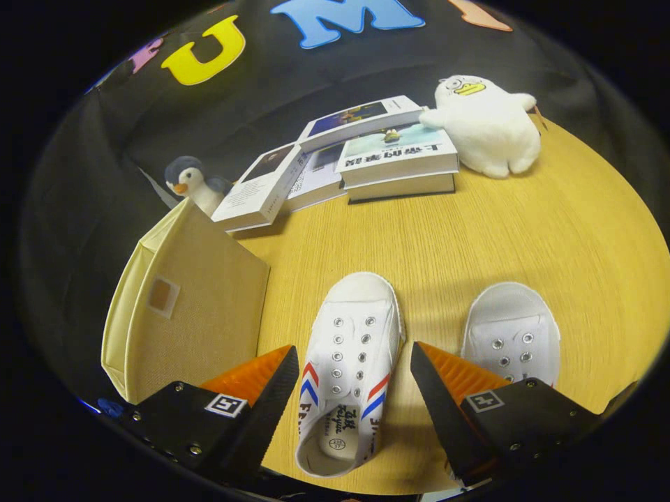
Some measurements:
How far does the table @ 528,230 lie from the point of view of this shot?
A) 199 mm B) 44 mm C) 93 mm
A) 199 mm
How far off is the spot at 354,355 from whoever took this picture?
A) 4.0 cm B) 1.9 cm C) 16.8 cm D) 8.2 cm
C) 16.8 cm
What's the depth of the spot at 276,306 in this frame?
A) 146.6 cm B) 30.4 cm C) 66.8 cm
B) 30.4 cm
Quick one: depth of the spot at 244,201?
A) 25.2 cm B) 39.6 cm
B) 39.6 cm
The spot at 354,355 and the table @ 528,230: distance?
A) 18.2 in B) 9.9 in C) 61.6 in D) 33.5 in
B) 9.9 in
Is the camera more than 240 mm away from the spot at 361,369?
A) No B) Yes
A) No
